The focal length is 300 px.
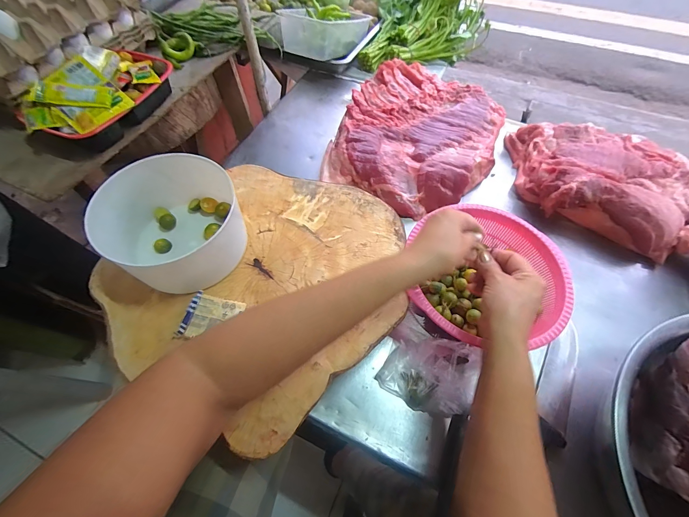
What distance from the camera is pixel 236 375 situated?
0.825ft

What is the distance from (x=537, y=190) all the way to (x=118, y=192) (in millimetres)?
687

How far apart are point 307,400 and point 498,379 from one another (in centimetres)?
20.9

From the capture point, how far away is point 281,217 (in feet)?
1.56

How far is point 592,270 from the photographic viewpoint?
0.55 metres

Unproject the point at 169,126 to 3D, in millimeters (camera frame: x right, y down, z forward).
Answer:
(-355, -268, 609)

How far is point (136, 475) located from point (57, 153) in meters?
0.51

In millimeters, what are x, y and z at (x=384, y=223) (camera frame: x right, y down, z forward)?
(63, -56, 479)

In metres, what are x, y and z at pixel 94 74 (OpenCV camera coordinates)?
(-0.375, -0.276, 0.449)

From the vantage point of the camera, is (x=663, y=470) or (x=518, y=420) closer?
(x=518, y=420)

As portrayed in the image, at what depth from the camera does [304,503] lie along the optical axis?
0.89 m

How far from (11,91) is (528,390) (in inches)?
30.96

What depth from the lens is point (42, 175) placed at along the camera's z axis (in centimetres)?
44.8

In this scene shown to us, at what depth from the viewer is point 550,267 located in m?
0.46

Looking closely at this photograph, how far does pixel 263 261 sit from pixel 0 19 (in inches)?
20.81

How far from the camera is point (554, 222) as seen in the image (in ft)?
1.95

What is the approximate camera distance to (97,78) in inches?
17.82

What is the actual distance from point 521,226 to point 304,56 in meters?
0.68

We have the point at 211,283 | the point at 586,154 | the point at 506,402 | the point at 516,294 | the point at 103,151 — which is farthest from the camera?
the point at 586,154

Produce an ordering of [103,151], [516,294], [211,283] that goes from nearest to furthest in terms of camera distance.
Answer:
[516,294], [211,283], [103,151]

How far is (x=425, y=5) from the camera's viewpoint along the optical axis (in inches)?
32.24

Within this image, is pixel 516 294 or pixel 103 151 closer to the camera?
pixel 516 294
